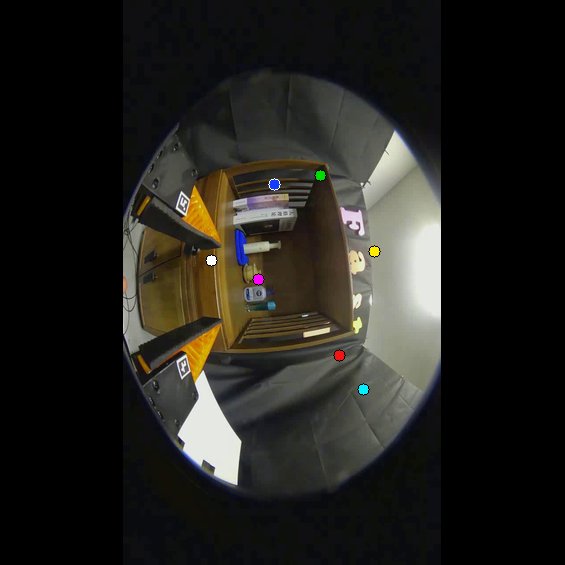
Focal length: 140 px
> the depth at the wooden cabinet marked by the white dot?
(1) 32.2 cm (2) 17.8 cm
1
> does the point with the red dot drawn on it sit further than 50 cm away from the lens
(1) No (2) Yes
2
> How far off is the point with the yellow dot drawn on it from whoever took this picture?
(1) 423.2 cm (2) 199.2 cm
2
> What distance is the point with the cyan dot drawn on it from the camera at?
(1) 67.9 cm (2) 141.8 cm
1
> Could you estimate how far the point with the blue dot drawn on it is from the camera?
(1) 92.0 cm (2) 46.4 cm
2
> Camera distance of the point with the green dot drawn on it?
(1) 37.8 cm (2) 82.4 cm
1
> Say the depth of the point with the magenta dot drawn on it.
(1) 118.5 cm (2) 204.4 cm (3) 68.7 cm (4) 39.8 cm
3
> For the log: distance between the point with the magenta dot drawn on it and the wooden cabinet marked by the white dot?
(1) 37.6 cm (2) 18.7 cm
1
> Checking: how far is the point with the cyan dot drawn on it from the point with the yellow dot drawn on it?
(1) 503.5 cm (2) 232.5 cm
2
